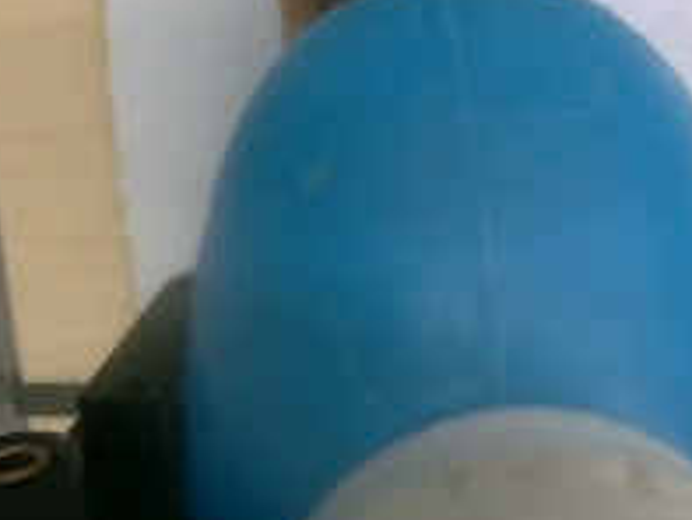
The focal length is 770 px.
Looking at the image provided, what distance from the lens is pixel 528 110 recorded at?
0.080 meters

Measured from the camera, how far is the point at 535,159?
7.7 cm

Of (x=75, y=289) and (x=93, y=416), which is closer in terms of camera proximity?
(x=93, y=416)

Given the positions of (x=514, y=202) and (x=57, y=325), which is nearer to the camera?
(x=514, y=202)

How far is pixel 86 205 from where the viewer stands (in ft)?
1.487

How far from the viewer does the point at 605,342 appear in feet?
0.231

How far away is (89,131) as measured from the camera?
1.474ft

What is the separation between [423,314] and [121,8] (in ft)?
1.346

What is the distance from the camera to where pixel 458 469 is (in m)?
0.061

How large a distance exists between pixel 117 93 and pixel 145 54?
0.027 metres

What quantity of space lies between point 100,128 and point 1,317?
83.4 centimetres

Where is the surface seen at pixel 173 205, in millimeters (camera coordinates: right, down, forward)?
(-96, -30, 436)

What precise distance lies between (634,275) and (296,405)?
3.5 cm

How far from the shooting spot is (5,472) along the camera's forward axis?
7.2 cm

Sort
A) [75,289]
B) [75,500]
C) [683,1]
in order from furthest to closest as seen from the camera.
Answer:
[75,289] → [683,1] → [75,500]

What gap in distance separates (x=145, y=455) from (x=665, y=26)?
15.51 inches

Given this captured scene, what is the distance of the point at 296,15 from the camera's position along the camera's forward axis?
10.49 inches

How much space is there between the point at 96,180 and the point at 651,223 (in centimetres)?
41.6

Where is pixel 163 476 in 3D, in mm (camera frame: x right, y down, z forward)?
(-19, 22, 79)

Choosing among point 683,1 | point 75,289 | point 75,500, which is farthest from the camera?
point 75,289

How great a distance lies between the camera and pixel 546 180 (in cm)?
7.6

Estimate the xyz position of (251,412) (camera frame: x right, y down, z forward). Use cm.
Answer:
(-0.9, 1.5, 7.5)
